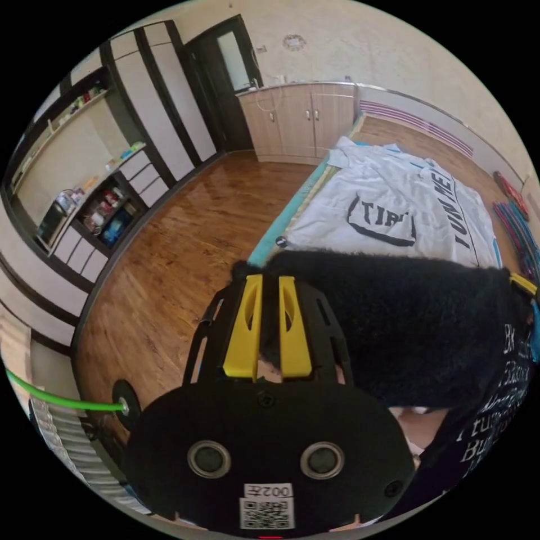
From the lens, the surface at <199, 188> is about 68.1 in away.
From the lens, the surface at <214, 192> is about 62.1 in away.
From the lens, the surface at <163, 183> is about 64.8 in away.
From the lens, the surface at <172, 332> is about 34.4 in away.
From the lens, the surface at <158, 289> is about 41.8 in away.
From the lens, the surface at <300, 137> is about 50.4 in away.
